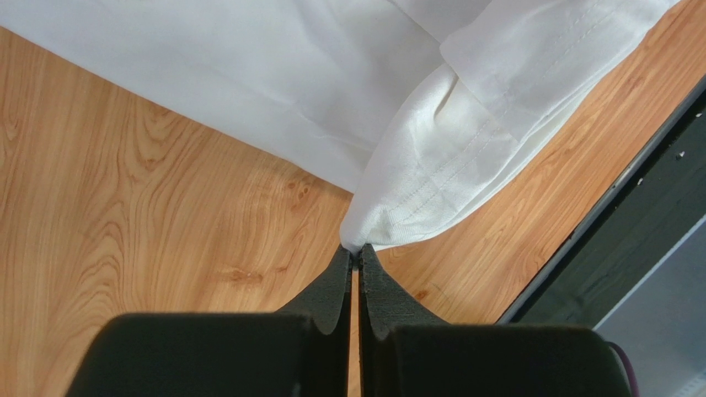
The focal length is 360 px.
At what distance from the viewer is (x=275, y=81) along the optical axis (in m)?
0.223

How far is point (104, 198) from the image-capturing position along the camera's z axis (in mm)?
236

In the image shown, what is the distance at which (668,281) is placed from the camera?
0.437 meters

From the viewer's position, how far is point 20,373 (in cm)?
29.0

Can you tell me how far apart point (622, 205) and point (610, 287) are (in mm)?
118

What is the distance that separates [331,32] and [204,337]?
0.214m

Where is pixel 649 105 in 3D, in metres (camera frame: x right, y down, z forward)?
(0.248, -0.083, 0.301)

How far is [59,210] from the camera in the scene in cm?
23.3

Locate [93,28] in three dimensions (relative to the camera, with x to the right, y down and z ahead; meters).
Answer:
(-0.141, -0.092, 0.188)

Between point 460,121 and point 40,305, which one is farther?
point 40,305

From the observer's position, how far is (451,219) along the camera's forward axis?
15.4 centimetres

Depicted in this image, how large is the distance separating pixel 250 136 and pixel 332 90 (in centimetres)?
6.2

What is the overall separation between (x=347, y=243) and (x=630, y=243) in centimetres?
39.3

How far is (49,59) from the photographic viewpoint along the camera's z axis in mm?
192

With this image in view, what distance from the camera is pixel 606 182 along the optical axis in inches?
13.21

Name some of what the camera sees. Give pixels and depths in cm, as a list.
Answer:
- stitched hem (431, 166): 14.6 cm

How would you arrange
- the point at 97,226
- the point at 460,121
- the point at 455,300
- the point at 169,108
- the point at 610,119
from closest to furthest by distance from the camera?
the point at 460,121
the point at 169,108
the point at 97,226
the point at 610,119
the point at 455,300

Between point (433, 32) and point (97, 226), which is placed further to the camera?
point (97, 226)
